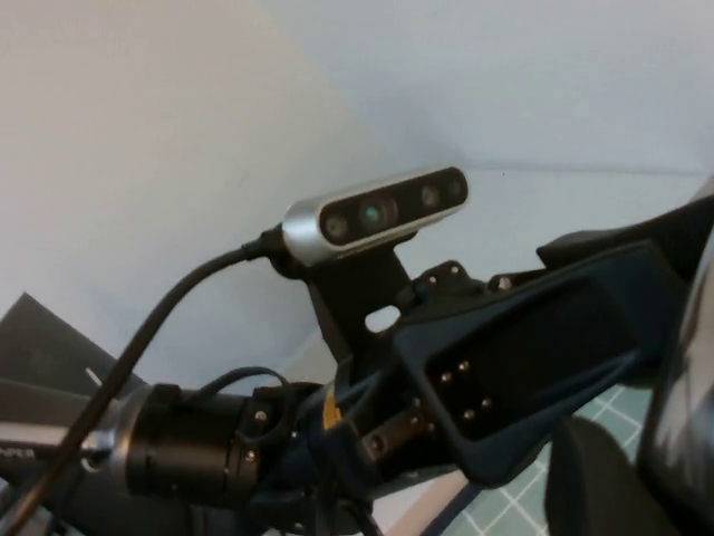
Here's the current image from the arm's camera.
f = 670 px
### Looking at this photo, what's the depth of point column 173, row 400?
It's about 13.5 inches away.

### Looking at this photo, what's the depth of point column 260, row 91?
It's about 46.3 inches away.

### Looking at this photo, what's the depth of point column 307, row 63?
It's about 47.0 inches away.

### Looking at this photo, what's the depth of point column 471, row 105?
It's about 38.7 inches away.

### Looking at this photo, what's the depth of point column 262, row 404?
It's about 13.2 inches away.

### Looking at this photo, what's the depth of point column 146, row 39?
It's about 42.9 inches away.

